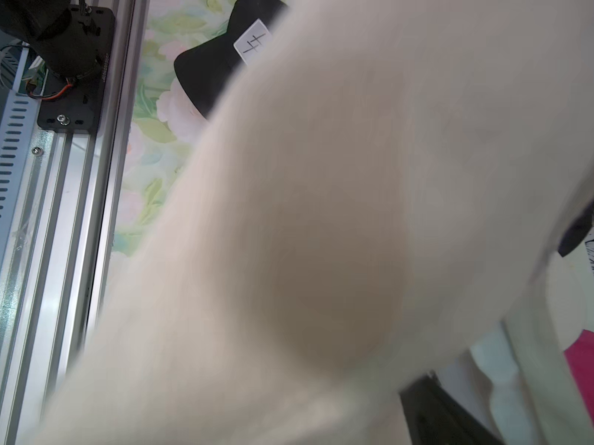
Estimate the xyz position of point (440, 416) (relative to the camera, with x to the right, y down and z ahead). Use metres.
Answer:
(0.041, 0.052, 0.070)

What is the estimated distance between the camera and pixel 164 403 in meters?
0.079

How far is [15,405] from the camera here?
0.822 ft

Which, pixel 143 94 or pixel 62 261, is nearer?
pixel 62 261

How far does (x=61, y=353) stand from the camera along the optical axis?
0.884 ft

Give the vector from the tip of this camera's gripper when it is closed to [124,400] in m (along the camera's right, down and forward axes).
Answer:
(-0.135, 0.078, 0.095)

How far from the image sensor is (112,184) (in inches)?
12.78

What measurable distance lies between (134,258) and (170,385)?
0.222 m

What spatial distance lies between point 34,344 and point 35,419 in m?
0.072

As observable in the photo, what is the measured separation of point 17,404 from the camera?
0.824ft

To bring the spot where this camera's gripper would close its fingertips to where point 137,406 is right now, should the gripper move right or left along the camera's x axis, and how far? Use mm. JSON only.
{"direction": "left", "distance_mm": 43}

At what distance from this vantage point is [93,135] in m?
0.336

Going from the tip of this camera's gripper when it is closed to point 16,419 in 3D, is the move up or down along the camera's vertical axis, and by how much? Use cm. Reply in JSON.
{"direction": "down", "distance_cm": 14.2}

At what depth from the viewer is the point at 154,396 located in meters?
0.073

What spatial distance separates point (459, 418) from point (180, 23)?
53.3 centimetres

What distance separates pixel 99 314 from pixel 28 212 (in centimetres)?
16.8

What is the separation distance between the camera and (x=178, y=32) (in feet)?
1.308

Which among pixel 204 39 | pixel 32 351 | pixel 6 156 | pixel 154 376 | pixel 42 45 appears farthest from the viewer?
pixel 204 39

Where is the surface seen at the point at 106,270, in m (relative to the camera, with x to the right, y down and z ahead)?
(-0.235, 0.056, 0.298)

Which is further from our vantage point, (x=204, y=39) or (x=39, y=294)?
(x=204, y=39)

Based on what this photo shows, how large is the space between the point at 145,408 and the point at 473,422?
3.55 inches

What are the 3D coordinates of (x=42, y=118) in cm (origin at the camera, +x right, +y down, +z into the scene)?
(-33.6, -12.8, 32.3)

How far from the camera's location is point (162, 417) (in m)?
0.078

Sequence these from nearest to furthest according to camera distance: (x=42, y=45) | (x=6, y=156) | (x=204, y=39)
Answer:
(x=42, y=45)
(x=6, y=156)
(x=204, y=39)

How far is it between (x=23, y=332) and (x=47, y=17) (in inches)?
12.88

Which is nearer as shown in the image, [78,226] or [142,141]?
[78,226]

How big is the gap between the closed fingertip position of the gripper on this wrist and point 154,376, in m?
0.153
